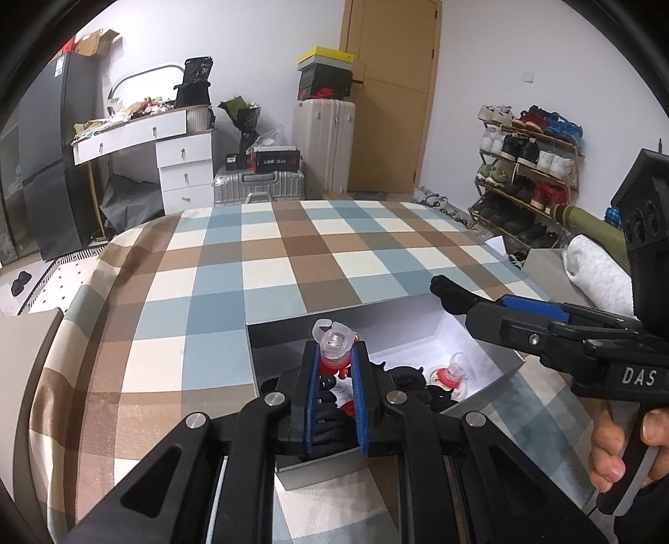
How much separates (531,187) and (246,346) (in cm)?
158.9

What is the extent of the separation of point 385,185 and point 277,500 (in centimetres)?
230.4

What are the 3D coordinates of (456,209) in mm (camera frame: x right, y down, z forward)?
(953, -593, 1790)

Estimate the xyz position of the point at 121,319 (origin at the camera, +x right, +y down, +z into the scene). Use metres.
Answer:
(-0.239, 0.037, 0.215)

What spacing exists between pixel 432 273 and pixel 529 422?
9.50 inches

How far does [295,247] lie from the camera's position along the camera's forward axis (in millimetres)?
372

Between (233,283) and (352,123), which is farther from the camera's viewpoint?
(352,123)

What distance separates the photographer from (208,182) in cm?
126.8

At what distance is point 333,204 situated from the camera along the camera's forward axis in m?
0.542

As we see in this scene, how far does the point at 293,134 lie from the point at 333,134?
0.394 metres

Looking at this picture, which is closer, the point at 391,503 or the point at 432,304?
the point at 391,503

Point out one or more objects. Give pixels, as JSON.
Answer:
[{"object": "red-and-clear clip", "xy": [333, 347]}]

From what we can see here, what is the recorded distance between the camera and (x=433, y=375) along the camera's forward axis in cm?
20.5

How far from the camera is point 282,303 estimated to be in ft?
0.890

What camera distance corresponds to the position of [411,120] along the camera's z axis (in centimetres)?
181.4

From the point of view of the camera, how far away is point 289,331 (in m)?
0.175

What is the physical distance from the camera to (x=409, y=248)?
409 mm

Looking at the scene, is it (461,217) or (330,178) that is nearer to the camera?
(330,178)
